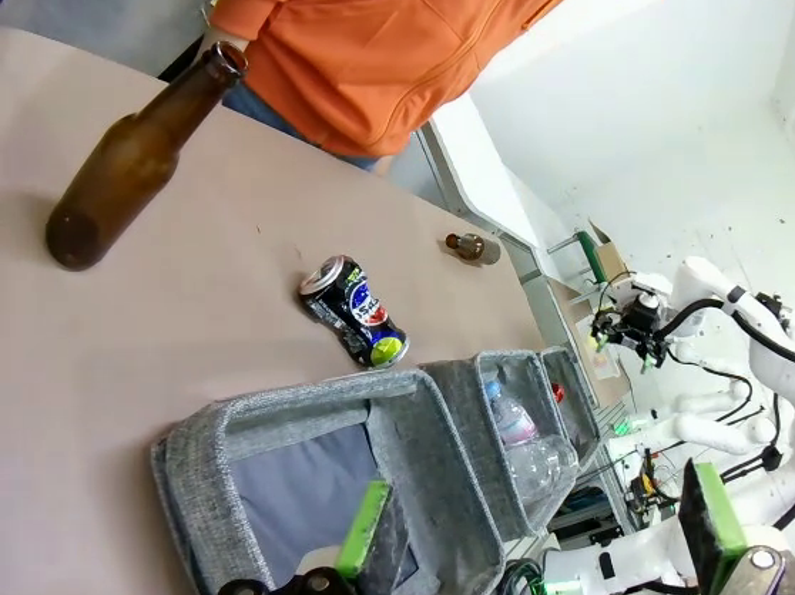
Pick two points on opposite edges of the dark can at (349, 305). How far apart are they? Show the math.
Physical size ≈ 12.9 cm
Edge pixels: (316, 272), (401, 357)
Apparent size = √((401 - 316)² + (357 - 272)²) = 120 px
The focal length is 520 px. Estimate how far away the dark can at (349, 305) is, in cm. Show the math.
Depth = focal length · physical size / apparent size = 520 · 12.9 / 120 = 55.9 cm
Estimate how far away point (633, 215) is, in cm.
362.9
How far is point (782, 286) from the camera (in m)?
3.07
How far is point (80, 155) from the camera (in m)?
0.32
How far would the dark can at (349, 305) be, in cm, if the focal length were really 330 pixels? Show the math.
Depth = focal length · physical size / apparent size = 330 · 12.9 / 120 = 35.5 cm
